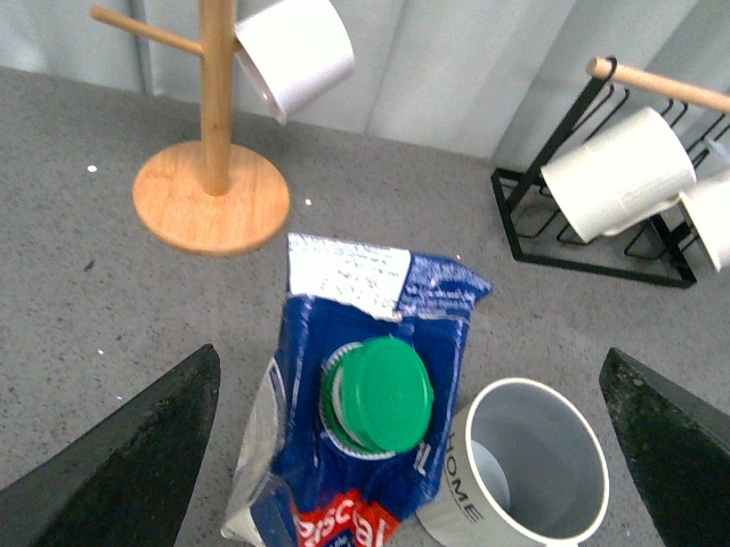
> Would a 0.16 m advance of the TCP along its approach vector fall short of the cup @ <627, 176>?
yes
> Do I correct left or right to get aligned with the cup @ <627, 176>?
right
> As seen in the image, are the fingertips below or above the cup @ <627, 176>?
below
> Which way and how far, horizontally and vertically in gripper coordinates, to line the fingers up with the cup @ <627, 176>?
right 0.208 m, down 0.045 m
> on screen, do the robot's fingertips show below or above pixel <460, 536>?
above
